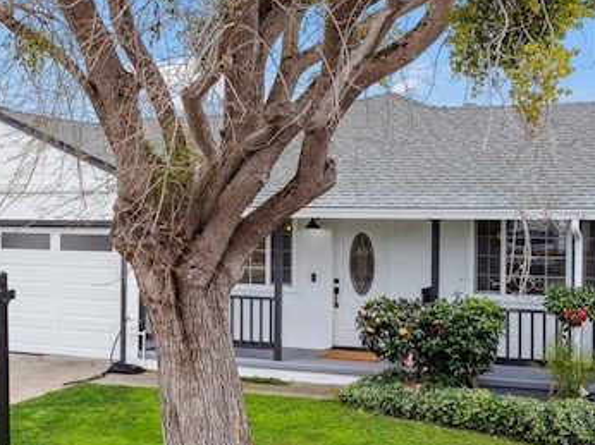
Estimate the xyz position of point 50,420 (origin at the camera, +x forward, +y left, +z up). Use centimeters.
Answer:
(870, 272, -217)

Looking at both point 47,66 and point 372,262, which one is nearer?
point 47,66

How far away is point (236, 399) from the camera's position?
603 centimetres

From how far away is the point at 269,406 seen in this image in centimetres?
954

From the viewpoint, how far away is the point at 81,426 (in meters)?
8.44

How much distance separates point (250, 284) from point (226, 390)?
682 cm

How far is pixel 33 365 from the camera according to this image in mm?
11959

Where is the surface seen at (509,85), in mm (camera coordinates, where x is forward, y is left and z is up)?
(4696, -1246, 812)

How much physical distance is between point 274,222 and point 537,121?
219cm

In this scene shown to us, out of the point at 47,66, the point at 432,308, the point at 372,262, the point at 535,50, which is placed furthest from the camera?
the point at 372,262

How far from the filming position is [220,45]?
16.8 feet

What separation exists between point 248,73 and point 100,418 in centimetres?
490

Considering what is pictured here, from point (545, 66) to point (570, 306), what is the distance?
584cm

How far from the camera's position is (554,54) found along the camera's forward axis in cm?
431

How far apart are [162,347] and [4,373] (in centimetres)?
189

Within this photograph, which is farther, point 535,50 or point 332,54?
point 332,54

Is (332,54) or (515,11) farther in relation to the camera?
(332,54)

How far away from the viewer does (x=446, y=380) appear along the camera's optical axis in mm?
9679

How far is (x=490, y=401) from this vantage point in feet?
29.1

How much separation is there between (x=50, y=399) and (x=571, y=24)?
7.59 metres

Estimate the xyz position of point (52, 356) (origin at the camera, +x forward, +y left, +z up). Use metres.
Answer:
(12.65, 3.94, -2.15)

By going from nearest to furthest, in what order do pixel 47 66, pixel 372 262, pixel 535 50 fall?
pixel 535 50 < pixel 47 66 < pixel 372 262

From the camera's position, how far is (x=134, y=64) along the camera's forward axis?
5.34 metres
